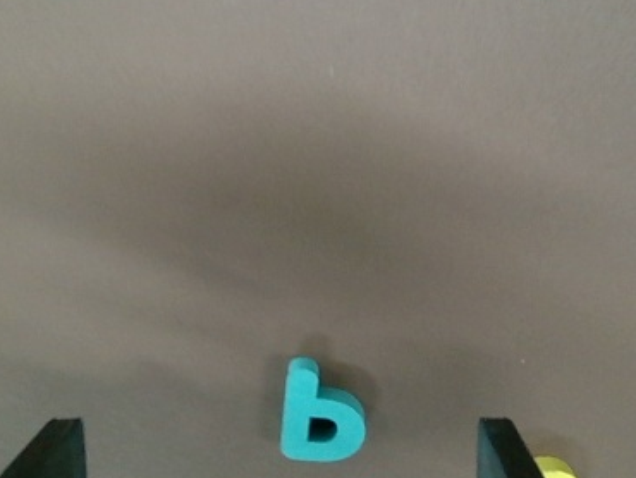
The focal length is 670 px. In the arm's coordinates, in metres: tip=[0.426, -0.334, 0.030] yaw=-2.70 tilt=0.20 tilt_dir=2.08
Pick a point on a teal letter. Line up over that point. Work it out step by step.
Teal letter: at (322, 418)
Where the gripper would land: (288, 350)
Gap right in the image: about 0.010 m
Gap up in the image: about -0.026 m
Image right, in the arm's axes = (cos(yaw), sin(yaw)) = (cos(-2.70), sin(-2.70)) = (-0.904, -0.427)
Image up, in the arm's axes = (-sin(yaw), cos(yaw)) = (0.427, -0.904)
Move = gap right * image right + gap up * image up = 0.010 * (-0.904, -0.427) + (-0.026) * (0.427, -0.904) = (-0.020, 0.019) m
Goal = tip + move = (0.426, -0.334) + (-0.020, 0.019) = (0.406, -0.315) m
Distance to move = sqrt((-0.020)^2 + 0.019^2) = 0.028 m
Lined up before the move (within 0.02 m)? 0.028 >= 0.02, so no
